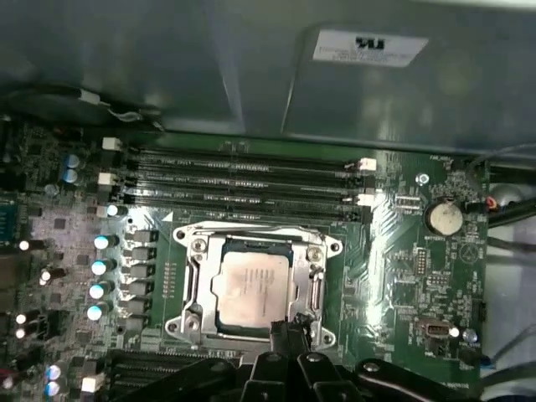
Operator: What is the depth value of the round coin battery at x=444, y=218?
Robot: It's about 20.3 cm away.
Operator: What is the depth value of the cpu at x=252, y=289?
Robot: It's about 19.7 cm away.
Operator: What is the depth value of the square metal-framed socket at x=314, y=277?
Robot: It's about 19.9 cm away.
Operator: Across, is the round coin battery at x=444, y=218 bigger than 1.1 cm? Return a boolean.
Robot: True
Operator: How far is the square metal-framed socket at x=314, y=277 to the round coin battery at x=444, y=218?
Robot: It's about 8.8 cm.
